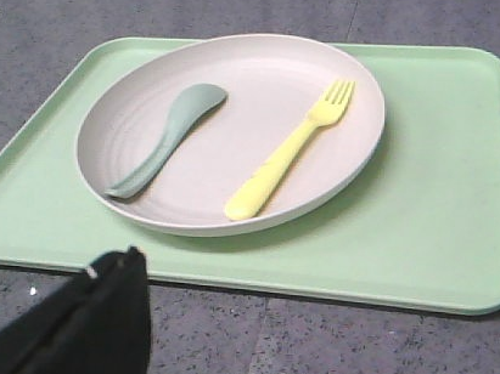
- Suppose the lens faces north horizontally: is the fork at (327, 109) more to the west or east of the image centre?
= east
- Panning a tight window horizontally from the spoon at (201, 97) toward the fork at (327, 109): is that a pan to the right or left?
= right
